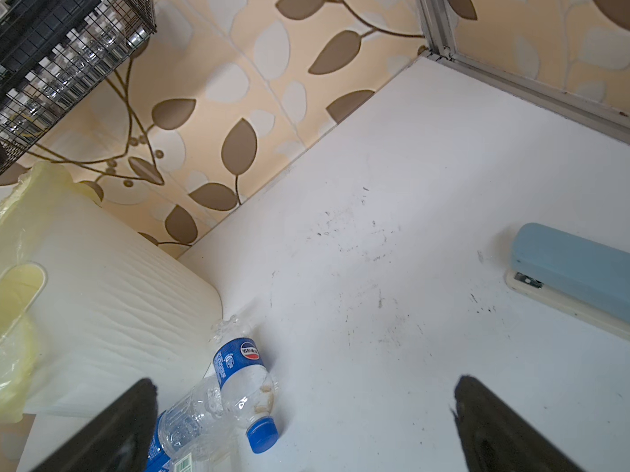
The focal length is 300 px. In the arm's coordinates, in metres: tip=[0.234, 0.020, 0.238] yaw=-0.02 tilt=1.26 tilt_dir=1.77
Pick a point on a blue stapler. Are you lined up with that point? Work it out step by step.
Blue stapler: at (609, 284)
Where the gripper would land, going straight down: (472, 467)
Gap right in the picture ≈ 0.128 m
Gap up in the picture ≈ 0.084 m
Picture right, in the arm's axes = (cos(yaw), sin(yaw)) = (cos(-0.02), sin(-0.02)) = (1.000, -0.020)
Picture up, in the arm's axes = (-sin(yaw), cos(yaw)) = (0.020, 1.000)
Move = gap right * picture right + gap up * picture up = 0.128 * (1.000, -0.020) + 0.084 * (0.020, 1.000) = (0.130, 0.081) m
Target = tip + move = (0.234, 0.020) + (0.130, 0.081) = (0.364, 0.101) m
Length of the move = sqrt(0.130^2 + 0.081^2) = 0.153 m
Lined up (within 0.02 m)? 0.153 >= 0.02, so no
